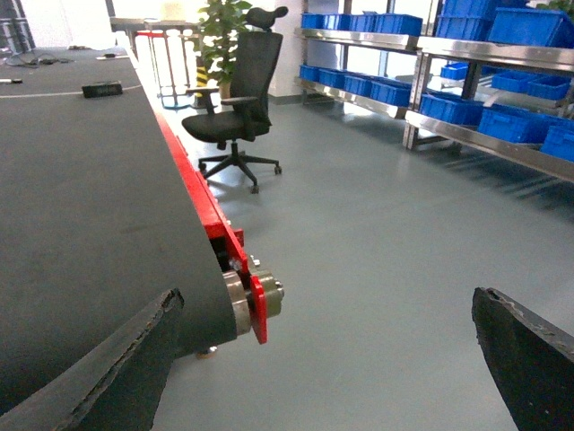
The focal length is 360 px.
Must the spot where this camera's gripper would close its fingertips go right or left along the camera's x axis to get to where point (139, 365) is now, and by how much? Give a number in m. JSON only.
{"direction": "left", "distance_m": 0.042}

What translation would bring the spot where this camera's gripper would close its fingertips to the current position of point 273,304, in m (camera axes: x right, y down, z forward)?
(-0.034, 0.083, 0.365)

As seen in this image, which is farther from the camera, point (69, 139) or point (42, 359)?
point (69, 139)

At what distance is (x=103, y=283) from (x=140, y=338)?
1.367ft

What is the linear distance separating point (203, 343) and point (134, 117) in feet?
2.920

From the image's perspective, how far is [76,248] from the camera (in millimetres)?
502

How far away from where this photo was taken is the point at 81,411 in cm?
6.0

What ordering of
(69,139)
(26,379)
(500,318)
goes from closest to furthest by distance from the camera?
(500,318) < (26,379) < (69,139)

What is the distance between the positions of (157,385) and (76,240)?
0.514 m

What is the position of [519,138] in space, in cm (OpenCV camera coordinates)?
(146.7, -54.8, 232.7)

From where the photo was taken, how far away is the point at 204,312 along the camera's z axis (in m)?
0.428

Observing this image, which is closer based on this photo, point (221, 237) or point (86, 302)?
point (86, 302)

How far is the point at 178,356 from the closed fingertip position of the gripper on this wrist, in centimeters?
38.5

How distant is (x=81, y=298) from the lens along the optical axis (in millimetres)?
418

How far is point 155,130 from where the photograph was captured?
38.63 inches

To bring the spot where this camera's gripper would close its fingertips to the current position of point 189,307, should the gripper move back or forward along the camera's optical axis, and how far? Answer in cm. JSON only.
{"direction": "forward", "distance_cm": 32.5}

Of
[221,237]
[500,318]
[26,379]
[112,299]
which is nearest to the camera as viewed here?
[500,318]

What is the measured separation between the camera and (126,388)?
0.072 meters

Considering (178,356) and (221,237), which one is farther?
(221,237)

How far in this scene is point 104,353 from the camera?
2.87 inches

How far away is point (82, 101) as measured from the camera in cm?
125.5

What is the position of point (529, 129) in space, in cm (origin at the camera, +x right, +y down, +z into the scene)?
(152.9, -60.6, 232.3)

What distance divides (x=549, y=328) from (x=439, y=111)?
2.951 metres

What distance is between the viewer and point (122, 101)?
1.260 metres

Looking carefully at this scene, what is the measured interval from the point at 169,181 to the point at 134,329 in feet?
2.184

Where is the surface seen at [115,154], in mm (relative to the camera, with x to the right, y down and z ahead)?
(-409, -157, 826)

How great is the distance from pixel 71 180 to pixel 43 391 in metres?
0.763
